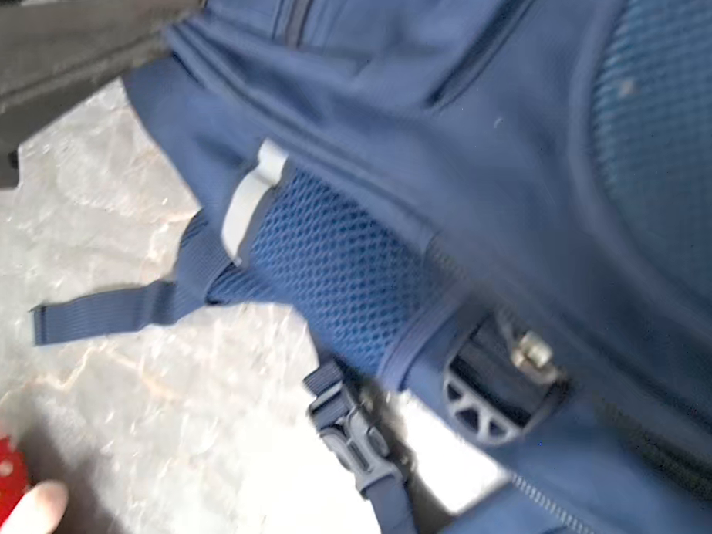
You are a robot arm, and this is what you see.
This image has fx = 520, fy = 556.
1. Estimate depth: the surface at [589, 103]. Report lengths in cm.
11.3 cm
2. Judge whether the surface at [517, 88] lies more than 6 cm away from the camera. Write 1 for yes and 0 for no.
1
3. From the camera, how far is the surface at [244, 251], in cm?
17.0 cm
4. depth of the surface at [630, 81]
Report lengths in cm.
10.8 cm
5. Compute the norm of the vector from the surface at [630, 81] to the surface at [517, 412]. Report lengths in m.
0.081 m
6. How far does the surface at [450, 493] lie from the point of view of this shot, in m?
0.209 m
